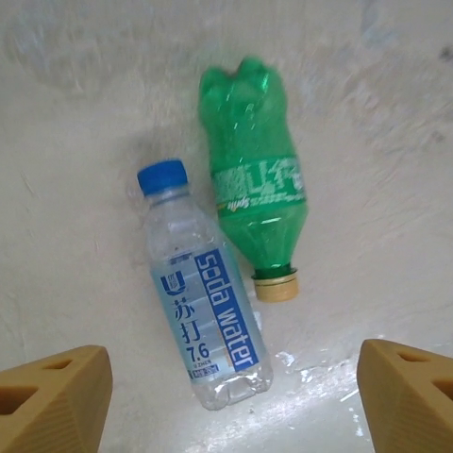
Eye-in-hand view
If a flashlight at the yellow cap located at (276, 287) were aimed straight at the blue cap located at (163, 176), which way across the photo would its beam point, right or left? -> left
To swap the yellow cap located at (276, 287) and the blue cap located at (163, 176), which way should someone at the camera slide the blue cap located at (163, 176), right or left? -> right
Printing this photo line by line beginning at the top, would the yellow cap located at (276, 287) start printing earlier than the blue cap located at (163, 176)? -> no
